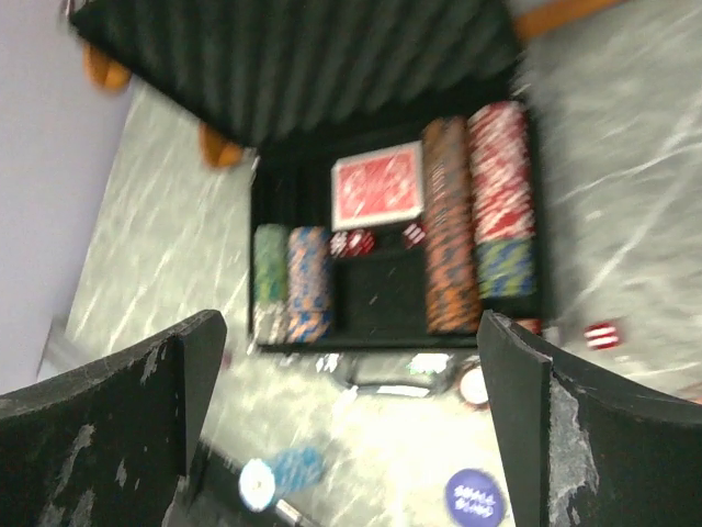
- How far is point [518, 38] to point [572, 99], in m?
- That's roughly 0.08 metres.
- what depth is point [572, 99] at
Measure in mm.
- The depth is 379 millimetres.
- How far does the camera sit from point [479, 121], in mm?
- About 373 millimetres.
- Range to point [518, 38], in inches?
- Roughly 13 inches from the viewpoint.
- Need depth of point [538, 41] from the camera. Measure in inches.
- Somewhere near 16 inches.
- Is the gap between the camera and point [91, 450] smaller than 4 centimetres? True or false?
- false
